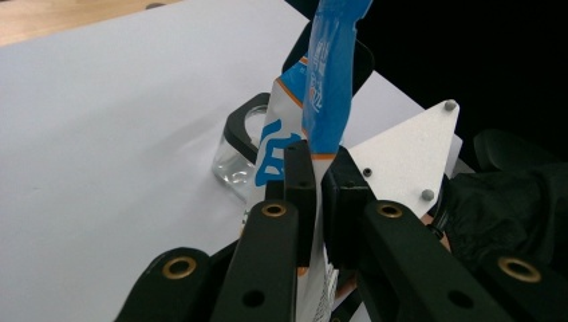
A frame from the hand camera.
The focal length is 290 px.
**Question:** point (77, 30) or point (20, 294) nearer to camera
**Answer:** point (20, 294)

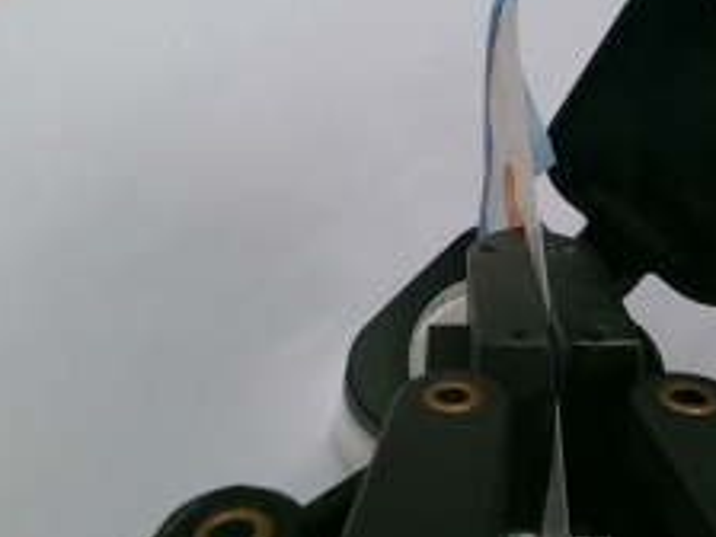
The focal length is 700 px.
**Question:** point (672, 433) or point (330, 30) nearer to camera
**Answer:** point (672, 433)

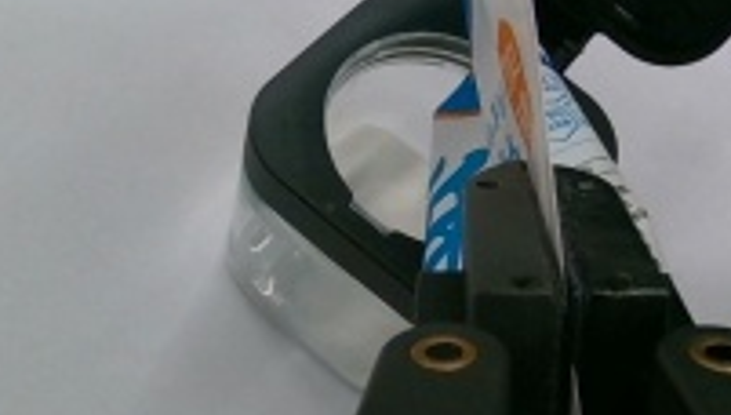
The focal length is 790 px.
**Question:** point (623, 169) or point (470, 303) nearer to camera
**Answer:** point (470, 303)

